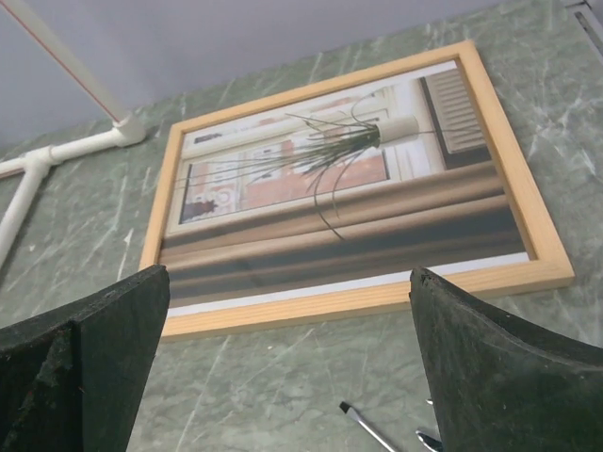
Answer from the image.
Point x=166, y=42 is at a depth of 24.8 in.
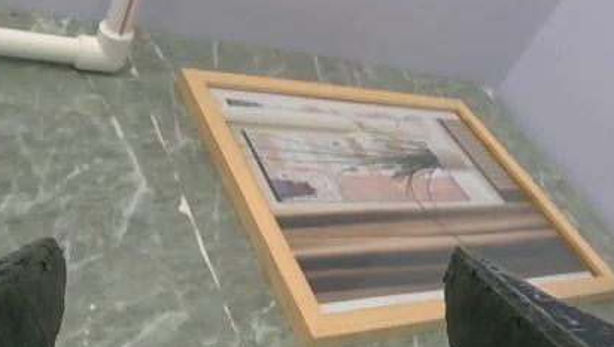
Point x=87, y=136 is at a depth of 22.1 in.
